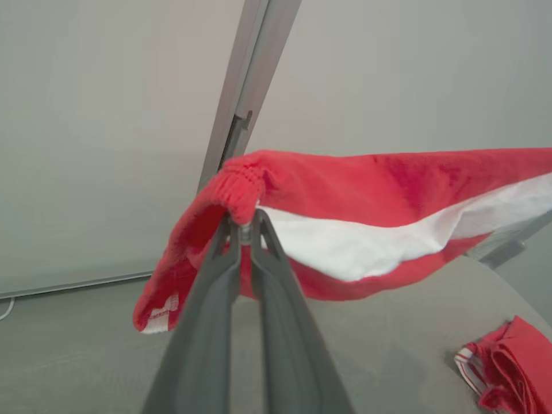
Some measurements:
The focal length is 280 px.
> How far does the camera sit from the metal post @ (241, 98)?
(A) 17.9 centimeters
(B) 38.0 centimeters
(C) 80.8 centimeters
(D) 171.6 centimeters
(B) 38.0 centimeters
> What depth would a depth sensor at the camera report for the point at (10, 256)?
(A) 66.8 centimeters
(B) 44.2 centimeters
(B) 44.2 centimeters
> What distance is the point at (446, 315) from the camera at?
(A) 31.1 centimeters
(B) 18.4 centimeters
(C) 52.4 centimeters
(C) 52.4 centimeters
> Is the point at (433, 352) in front of the point at (87, 269), as seen from the camera?
(A) No
(B) Yes
(B) Yes
> Quick one: the point at (428, 133) or the point at (200, 95), which is farther out from the camera?
(A) the point at (428, 133)
(B) the point at (200, 95)
(A) the point at (428, 133)
> how far apart the point at (87, 269) and the point at (267, 34)
(A) 18.6 centimeters
(B) 53.0 centimeters
(C) 31.4 centimeters
(D) 11.0 centimeters
(B) 53.0 centimeters
